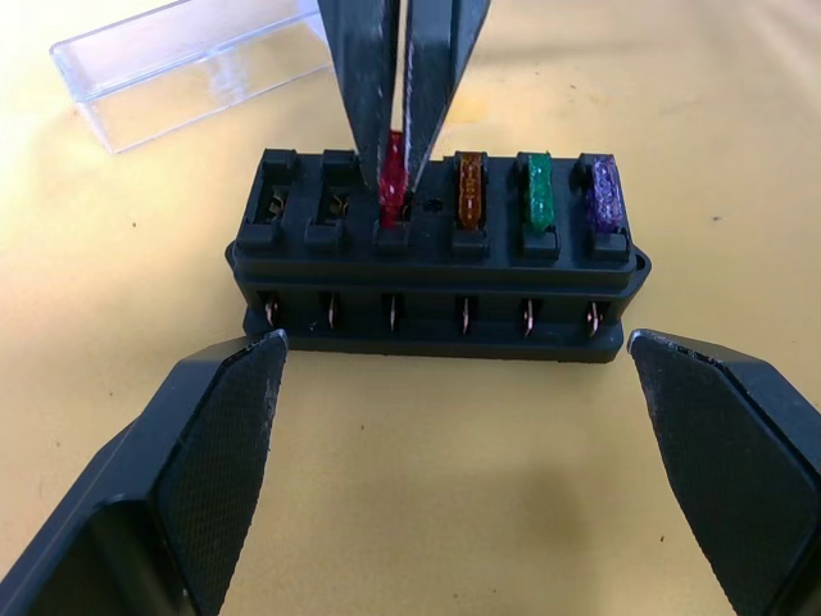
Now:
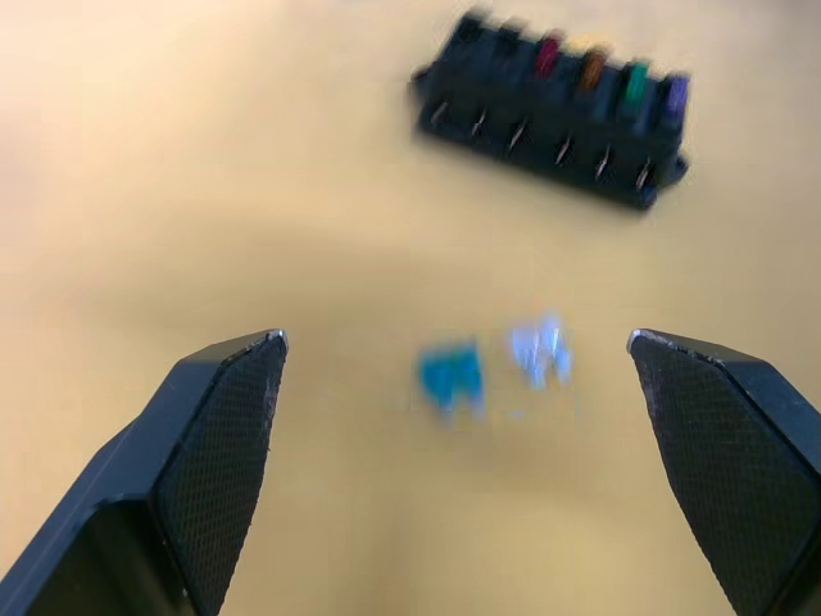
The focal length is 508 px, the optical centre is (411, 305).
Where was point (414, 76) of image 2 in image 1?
[229, 251]
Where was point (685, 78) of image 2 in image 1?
[588, 154]
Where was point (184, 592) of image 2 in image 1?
on the gripper
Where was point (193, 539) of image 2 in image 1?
on the gripper
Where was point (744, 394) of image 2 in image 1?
on the gripper
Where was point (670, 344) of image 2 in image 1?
on the gripper
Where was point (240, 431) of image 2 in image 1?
on the gripper
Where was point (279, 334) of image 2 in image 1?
on the gripper
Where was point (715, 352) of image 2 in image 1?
on the gripper
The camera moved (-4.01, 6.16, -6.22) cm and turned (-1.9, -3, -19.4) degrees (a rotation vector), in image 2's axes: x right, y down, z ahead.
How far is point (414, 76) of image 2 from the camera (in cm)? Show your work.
In image 1: (229, 251)
Lens distortion: small
Corrected for the turn = (229, 251) rotated by (1.9, 3, 19.4) degrees = (288, 183)
Disparity in x = 288 - 414 = -126 px
Pixels from centre = 288 - 411 = -123 px
Depth = (focal length * move right - pixels from centre * move ahead) / disparity = (508 * (-4.01) - (-123) * (-6.22)) / (-126) = (-2037.08 - 765.06) / (-126) = -2802.14 / (-126) = 22.2 cm
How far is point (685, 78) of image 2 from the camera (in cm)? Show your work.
In image 1: (588, 154)
Lens distortion: small
Corrected for the turn = (588, 154) rotated by (1.9, 3, 19.4) degrees = (664, 207)
Disparity in y = 207 - 78 = 129 px
Pixels from centre = 207 - 305 = -98 px
Depth = (focal length * move down - pixels from centre * move ahead) / disparity = (508 * 6.16 - (-98) * (-6.22)) / 129 = (3129.28 - 609.56) / 129 = 2519.72 / 129 = 19.5 cm
